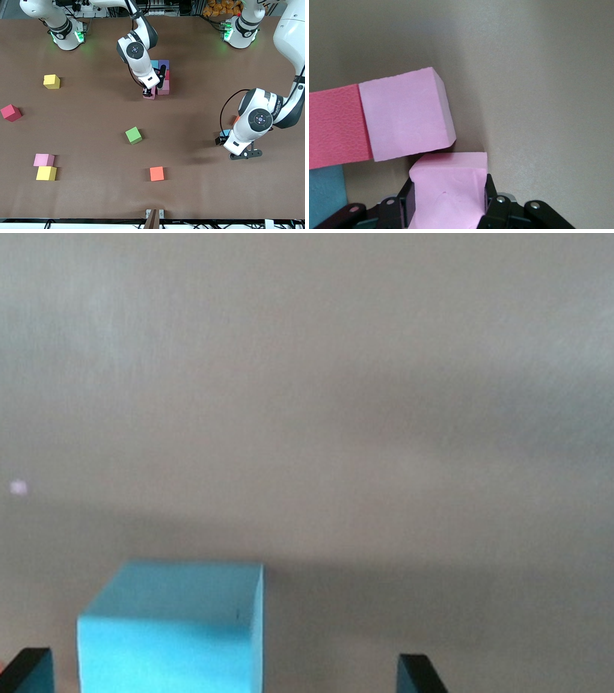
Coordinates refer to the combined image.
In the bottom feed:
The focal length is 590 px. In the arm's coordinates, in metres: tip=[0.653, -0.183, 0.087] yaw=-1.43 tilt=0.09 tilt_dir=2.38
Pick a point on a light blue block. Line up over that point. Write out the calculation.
Light blue block: at (172, 668)
Going straight down, the gripper lands at: (240, 625)
Gap right in the image ≈ -0.024 m
Gap up in the image ≈ -0.015 m
Image right, in the arm's axes = (cos(yaw), sin(yaw)) = (cos(-1.43), sin(-1.43)) = (0.140, -0.990)
Image up, in the arm's axes = (-sin(yaw), cos(yaw)) = (0.990, 0.140)
Move = gap right × image right + gap up × image up = -0.024 × (0.140, -0.990) + (-0.015) × (0.990, 0.140) = (-0.018, 0.022) m
Goal = tip + move = (0.653, -0.183) + (-0.018, 0.022) = (0.635, -0.161) m
Distance to move = √((-0.018)² + 0.022²) = 0.028 m
Already lined up (within 0.02 m)? 0.028 ≥ 0.02, so no
